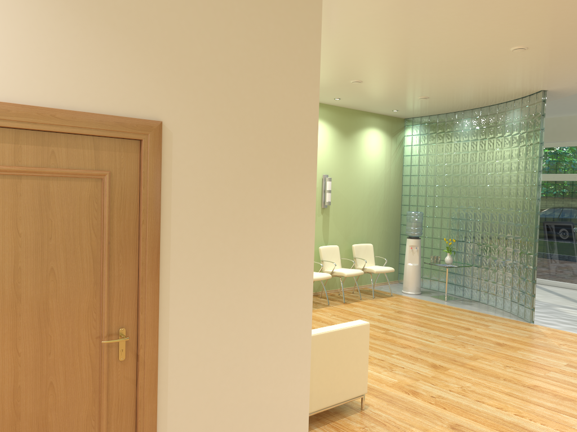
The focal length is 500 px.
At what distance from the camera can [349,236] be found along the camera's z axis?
30.4 ft

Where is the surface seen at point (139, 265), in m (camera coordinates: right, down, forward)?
(-0.71, 0.24, 2.38)

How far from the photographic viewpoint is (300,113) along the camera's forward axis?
9.75ft

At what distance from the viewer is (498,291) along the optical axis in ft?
26.7

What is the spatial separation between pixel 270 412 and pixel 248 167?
1.45 meters

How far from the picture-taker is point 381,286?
32.3 ft

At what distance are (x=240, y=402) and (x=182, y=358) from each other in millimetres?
486

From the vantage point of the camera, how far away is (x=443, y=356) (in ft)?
18.5

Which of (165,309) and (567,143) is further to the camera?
(567,143)

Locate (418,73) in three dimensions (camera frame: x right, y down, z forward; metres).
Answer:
(1.65, -1.81, 6.32)

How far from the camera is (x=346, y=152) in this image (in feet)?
29.8

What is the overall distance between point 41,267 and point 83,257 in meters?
0.18

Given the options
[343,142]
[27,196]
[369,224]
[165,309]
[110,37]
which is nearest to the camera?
[27,196]

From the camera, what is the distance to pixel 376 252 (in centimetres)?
977

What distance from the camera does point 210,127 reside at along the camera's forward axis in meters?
2.59

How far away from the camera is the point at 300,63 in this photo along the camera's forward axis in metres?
2.95

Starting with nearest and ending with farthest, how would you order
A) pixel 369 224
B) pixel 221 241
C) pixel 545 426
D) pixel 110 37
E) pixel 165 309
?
1. pixel 110 37
2. pixel 165 309
3. pixel 221 241
4. pixel 545 426
5. pixel 369 224

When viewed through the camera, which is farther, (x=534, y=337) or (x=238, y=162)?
(x=534, y=337)

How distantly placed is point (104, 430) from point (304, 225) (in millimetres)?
1519

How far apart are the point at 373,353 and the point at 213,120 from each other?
392 cm

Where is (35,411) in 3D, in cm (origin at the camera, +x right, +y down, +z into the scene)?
(-108, 84, 213)

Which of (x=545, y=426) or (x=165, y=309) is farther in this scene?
(x=545, y=426)

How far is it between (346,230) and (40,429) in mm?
7405
